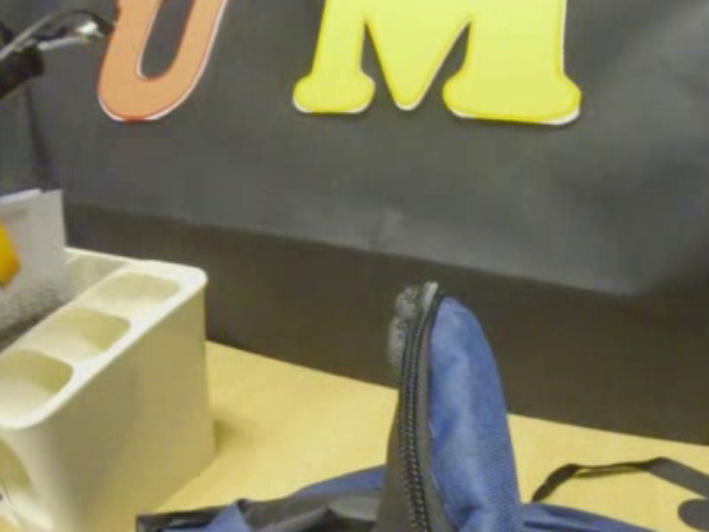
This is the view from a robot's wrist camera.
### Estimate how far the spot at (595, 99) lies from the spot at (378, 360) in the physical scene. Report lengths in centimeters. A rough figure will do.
40

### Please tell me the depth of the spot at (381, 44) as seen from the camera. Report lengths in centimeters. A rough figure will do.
60

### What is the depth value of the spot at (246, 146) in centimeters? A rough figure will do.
72

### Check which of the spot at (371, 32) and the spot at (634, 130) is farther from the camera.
spot at (371, 32)

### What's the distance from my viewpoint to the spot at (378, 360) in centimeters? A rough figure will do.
67

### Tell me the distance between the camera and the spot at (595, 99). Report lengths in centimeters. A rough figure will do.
50

